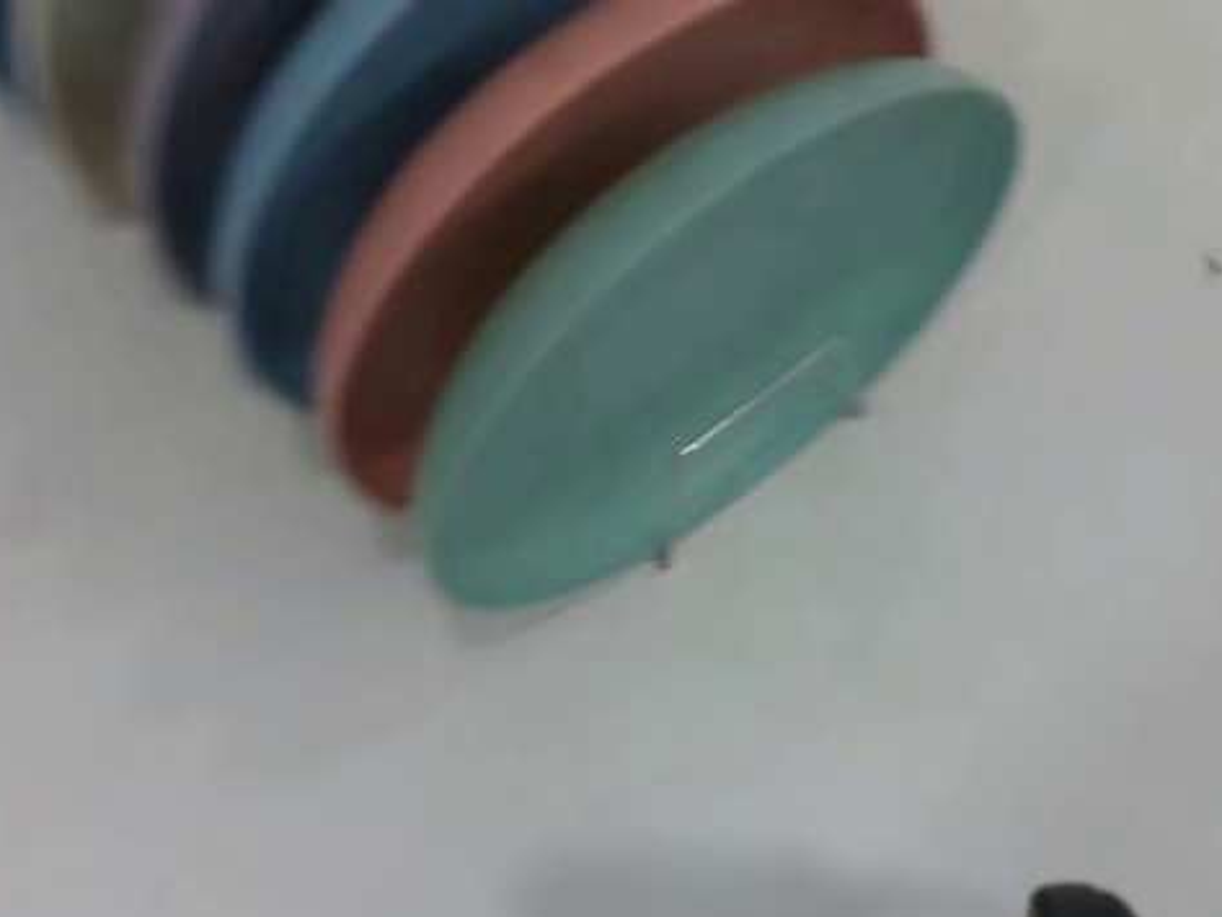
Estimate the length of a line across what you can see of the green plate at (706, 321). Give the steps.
Real size ≈ 18.2 cm
Opposite edges: (431, 567), (973, 80)
Size in the image = sqrt((973 - 431)^2 + (567 - 80)^2) = 729 px
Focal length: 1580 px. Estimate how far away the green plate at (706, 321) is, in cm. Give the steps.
Depth = focal length * real size / size in the image = 1580 * 18.2 / 729 = 39.4 cm
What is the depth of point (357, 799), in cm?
51.8
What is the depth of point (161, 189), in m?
0.374
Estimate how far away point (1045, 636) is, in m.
0.528
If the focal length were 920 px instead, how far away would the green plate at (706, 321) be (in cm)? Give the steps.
Depth = focal length * real size / size in the image = 920 * 18.2 / 729 = 23.0 cm
